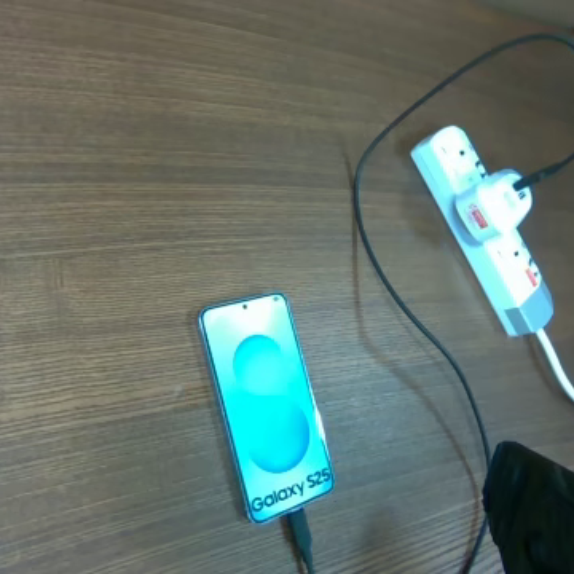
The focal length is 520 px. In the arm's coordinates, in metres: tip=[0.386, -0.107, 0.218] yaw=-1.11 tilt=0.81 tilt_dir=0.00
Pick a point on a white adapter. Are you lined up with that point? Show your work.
White adapter: pixel (485, 208)
Where the gripper would land if lowered vertically: (61, 434)
Error right in the image ≈ 0.321 m
Error up in the image ≈ 0.186 m
Image right, in the arm's axes = (cos(yaw), sin(yaw)) = (cos(-1.11), sin(-1.11)) = (0.445, -0.896)
Image up, in the arm's axes = (-sin(yaw), cos(yaw)) = (0.896, 0.445)
Move = error right × image right + error up × image up = 0.321 × (0.445, -0.896) + 0.186 × (0.896, 0.445) = (0.310, -0.205) m
Goal = tip + move = (0.386, -0.107) + (0.310, -0.205) = (0.696, -0.312) m
Distance to move = √(0.310² + (-0.205)²) = 0.372 m
Lined up (within 0.02 m)? 0.372 ≥ 0.02, so no
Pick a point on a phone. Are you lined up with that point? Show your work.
Phone: pixel (247, 332)
Where the gripper would land if lowered vertically: (61, 434)
Error right in the image ≈ 0.117 m
Error up in the image ≈ 0.068 m
Image right, in the arm's axes = (cos(yaw), sin(yaw)) = (cos(-1.11), sin(-1.11)) = (0.445, -0.896)
Image up, in the arm's axes = (-sin(yaw), cos(yaw)) = (0.896, 0.445)
Move = error right × image right + error up × image up = 0.117 × (0.445, -0.896) + 0.068 × (0.896, 0.445) = (0.113, -0.075) m
Goal = tip + move = (0.386, -0.107) + (0.113, -0.075) = (0.499, -0.182) m
Distance to move = √(0.113² + (-0.075)²) = 0.136 m
Lined up (within 0.02 m)? 0.136 ≥ 0.02, so no
